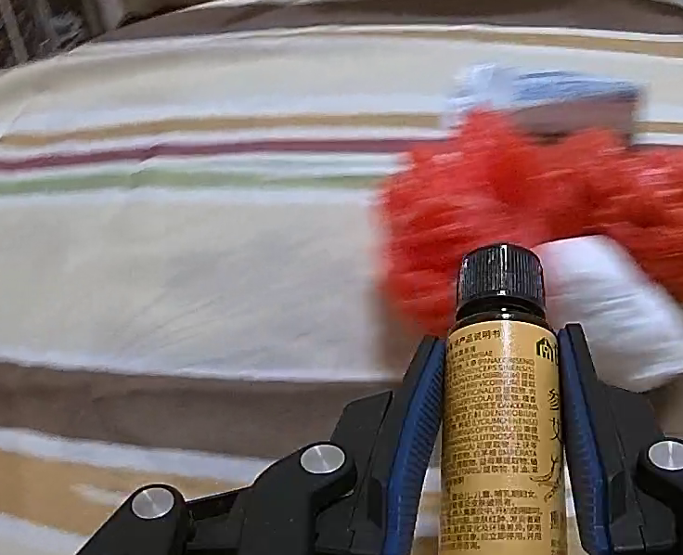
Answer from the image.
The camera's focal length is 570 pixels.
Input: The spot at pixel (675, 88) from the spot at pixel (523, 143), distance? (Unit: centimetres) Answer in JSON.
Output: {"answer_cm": 16.8}
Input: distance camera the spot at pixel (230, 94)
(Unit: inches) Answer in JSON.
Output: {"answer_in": 11.7}
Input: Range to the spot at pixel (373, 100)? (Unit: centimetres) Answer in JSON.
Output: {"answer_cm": 27.9}
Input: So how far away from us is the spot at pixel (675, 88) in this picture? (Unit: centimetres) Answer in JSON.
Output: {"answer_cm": 26.4}
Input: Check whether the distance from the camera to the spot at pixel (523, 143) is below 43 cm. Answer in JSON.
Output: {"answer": true}
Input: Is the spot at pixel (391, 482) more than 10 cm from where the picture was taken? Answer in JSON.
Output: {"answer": false}
